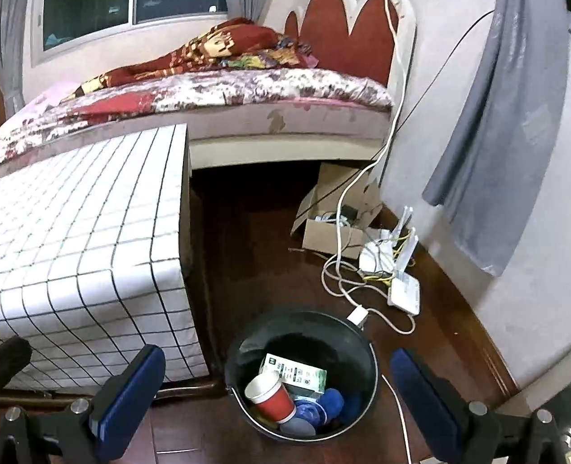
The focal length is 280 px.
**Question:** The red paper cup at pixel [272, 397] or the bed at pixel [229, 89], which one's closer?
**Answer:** The red paper cup.

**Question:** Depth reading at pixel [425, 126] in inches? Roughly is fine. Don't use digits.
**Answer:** Thirty-two inches.

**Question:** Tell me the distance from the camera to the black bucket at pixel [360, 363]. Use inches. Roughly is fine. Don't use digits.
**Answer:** Seventeen inches.

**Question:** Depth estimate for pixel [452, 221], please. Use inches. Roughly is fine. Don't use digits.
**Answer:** Twenty-three inches.

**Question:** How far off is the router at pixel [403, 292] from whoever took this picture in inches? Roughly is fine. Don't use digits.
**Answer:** Thirty inches.

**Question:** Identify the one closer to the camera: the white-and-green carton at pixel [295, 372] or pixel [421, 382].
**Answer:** Pixel [421, 382].

